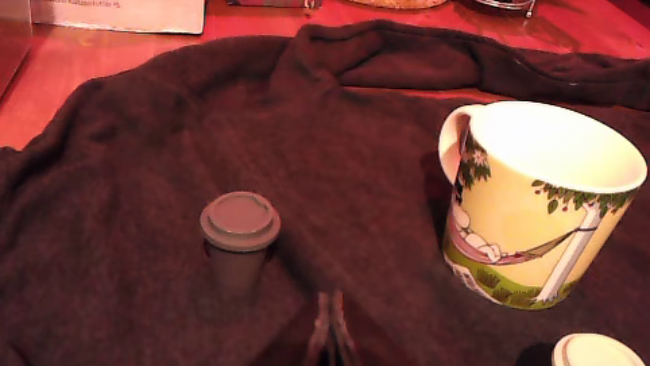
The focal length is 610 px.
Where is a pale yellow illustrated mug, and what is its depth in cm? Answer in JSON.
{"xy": [563, 205], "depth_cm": 23.1}
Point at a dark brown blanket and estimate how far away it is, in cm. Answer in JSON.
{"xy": [38, 284], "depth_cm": 24.3}
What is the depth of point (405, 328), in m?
0.258
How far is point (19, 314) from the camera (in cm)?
23.2
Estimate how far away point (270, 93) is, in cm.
37.7
